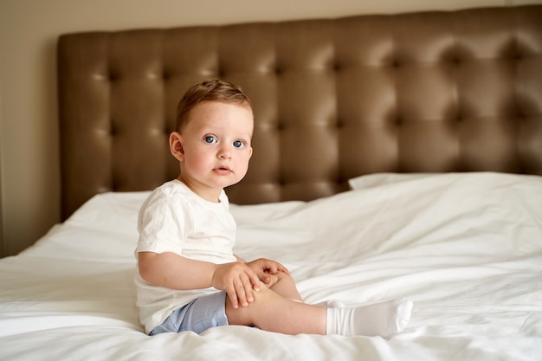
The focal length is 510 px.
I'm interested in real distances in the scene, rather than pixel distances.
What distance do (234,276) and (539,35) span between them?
1762mm

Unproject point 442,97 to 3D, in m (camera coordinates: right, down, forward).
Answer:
(0.71, -0.34, 2.08)

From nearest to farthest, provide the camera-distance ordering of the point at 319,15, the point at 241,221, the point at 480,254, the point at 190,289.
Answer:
the point at 190,289 → the point at 480,254 → the point at 241,221 → the point at 319,15

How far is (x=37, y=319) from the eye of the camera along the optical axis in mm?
988

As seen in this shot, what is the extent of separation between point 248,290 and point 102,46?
1.67 metres

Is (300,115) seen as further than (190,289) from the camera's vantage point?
Yes

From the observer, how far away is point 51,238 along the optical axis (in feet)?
5.65

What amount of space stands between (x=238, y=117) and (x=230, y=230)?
26 centimetres

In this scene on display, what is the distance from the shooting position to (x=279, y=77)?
85.4 inches

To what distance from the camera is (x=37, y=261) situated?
1.55 meters

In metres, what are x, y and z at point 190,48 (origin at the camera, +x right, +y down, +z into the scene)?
(-0.35, -0.57, 2.18)

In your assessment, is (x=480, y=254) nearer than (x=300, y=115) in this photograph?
Yes

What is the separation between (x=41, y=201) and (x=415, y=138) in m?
1.76

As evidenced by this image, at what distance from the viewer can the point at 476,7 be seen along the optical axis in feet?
7.08

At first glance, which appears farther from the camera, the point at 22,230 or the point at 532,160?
the point at 22,230

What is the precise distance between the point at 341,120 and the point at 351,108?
0.07 metres

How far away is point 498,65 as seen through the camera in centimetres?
205

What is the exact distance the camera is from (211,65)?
219cm

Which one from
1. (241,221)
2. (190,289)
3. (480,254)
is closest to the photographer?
(190,289)

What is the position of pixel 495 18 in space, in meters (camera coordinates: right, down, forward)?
(0.91, -0.66, 2.06)

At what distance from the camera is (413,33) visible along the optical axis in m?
2.10

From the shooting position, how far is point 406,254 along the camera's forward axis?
4.85ft

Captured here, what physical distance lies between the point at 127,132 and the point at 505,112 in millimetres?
1581
